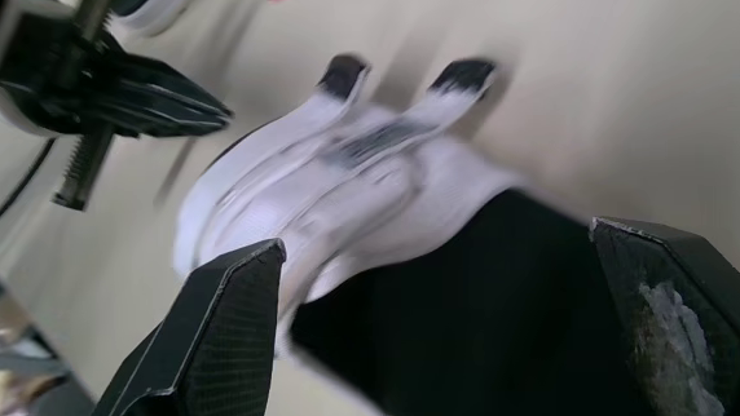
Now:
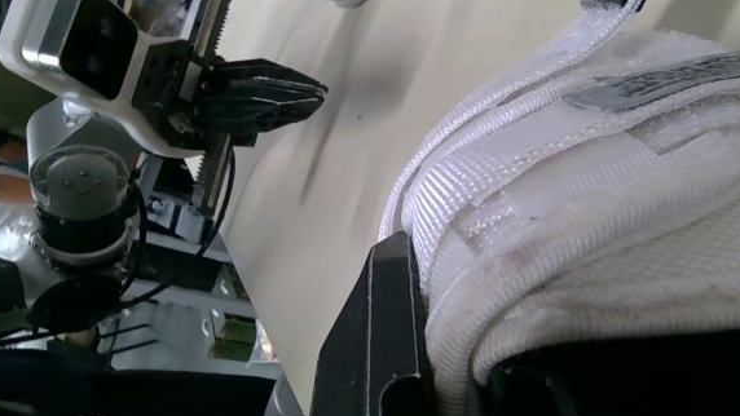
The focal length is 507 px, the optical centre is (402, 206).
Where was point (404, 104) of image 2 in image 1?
hidden
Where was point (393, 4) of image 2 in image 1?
[190, 42]
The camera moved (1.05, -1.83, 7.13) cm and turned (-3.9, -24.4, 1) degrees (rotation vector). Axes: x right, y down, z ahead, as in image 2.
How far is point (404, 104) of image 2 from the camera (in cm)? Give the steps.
Same point in image 1: hidden, so can't triangulate
Depth by eye ≈ 24.0 cm
